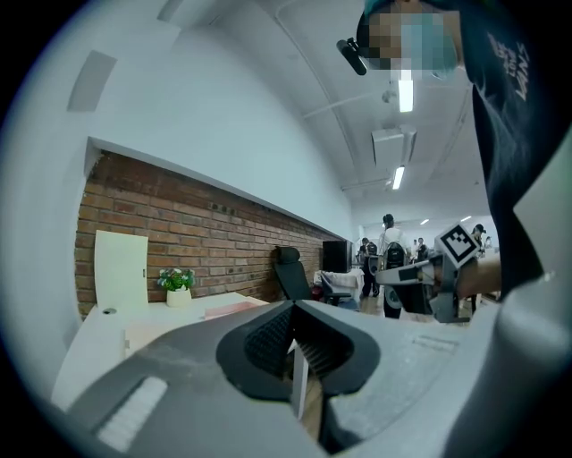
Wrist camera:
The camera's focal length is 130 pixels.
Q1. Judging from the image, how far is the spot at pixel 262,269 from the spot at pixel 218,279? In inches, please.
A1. 15.7 in

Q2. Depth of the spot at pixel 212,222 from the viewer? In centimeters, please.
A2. 78.2 cm

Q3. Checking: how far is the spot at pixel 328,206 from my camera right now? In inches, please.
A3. 91.2 in

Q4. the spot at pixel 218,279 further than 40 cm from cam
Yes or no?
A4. yes

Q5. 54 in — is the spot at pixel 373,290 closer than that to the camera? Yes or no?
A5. no

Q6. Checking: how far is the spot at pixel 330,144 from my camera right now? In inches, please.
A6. 95.5 in

